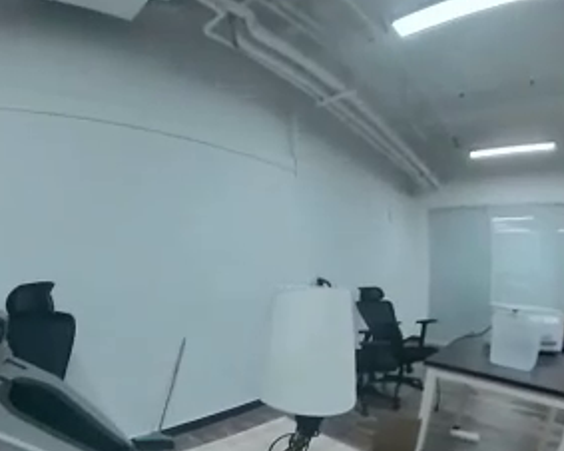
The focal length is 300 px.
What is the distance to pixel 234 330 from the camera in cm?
203.6

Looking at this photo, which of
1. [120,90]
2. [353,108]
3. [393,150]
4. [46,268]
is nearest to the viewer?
[46,268]

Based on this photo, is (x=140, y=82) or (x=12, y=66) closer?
(x=12, y=66)

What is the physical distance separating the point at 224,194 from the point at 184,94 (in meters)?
0.743

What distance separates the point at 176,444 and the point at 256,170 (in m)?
2.053

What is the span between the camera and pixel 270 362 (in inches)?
16.42

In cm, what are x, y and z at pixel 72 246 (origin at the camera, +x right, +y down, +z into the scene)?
(-102.8, 5.3, 127.1)

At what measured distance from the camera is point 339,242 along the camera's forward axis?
3239 millimetres

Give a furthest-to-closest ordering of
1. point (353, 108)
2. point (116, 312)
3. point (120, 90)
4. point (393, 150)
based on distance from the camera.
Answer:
point (393, 150), point (353, 108), point (120, 90), point (116, 312)

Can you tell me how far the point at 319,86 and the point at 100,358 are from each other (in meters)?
2.598

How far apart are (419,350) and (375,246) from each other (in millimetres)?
1374

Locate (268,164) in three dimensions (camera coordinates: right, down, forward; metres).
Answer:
(-0.101, -0.488, 2.573)

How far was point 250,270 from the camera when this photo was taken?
2.229 meters

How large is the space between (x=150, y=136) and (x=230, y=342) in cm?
146.8

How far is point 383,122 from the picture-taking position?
3.331 meters

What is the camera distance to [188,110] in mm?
2040

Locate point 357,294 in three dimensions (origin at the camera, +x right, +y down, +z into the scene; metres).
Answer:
(0.842, 0.708, 3.410)

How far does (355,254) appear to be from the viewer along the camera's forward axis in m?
3.468

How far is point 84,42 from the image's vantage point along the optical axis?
5.022 feet

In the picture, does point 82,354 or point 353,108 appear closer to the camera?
point 82,354

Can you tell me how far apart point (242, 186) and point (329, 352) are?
197.5 centimetres

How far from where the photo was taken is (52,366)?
749 mm

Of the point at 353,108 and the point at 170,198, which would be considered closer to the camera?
the point at 170,198
